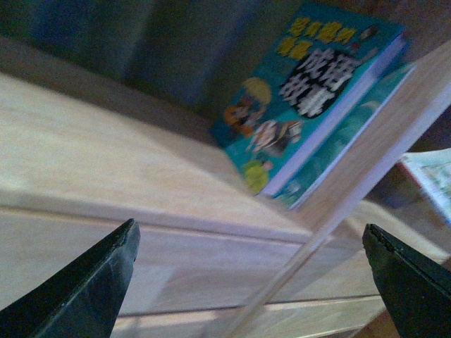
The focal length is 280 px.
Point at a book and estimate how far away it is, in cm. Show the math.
Pixel: (332, 52)
Edge pixels: (234, 163), (362, 15)
Span in pixels = sqrt((362 - 234)^2 + (163 - 15)^2) = 196 px
Real span ≈ 21.7 cm
Distance from the camera = focal length * real span / span in pixels = 280 * 21.7 / 196 = 31.0 cm
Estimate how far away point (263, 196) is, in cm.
34.6
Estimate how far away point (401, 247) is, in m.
0.084
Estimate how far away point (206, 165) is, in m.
0.351
